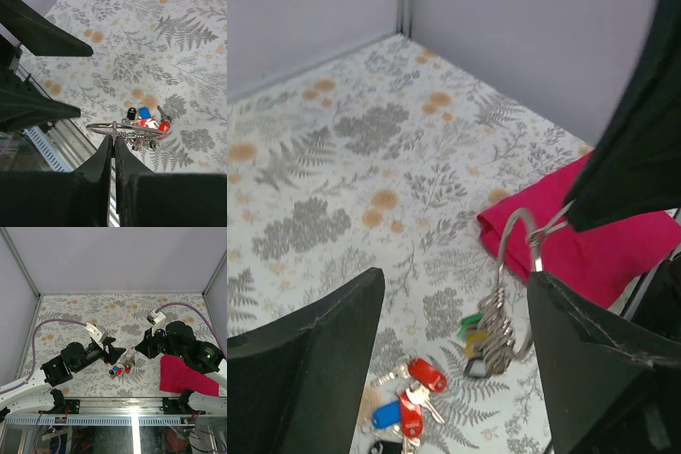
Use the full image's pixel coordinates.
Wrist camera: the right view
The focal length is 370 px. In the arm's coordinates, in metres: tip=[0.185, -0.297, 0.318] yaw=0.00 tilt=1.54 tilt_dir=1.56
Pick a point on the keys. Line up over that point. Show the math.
Keys: at (409, 402)
Where the gripper would land: (410, 424)
Error right in the picture ≈ -0.003 m
Error up in the picture ≈ 0.022 m
Picture right, in the arm's axes = (cos(yaw), sin(yaw)) = (cos(0.00), sin(0.00)) = (1.000, 0.000)
Picture up, in the arm's axes = (-sin(yaw), cos(yaw)) = (0.000, 1.000)
Move = error right × picture right + error up × picture up = -0.003 × (1.000, 0.000) + 0.022 × (0.000, 1.000) = (-0.003, 0.022) m
New position = tip + move = (0.185, -0.297) + (-0.003, 0.022) = (0.182, -0.275) m
Distance to move = √((-0.003)² + 0.022²) = 0.022 m
Already lined up (within 0.02 m)? 0.022 ≥ 0.02, so no
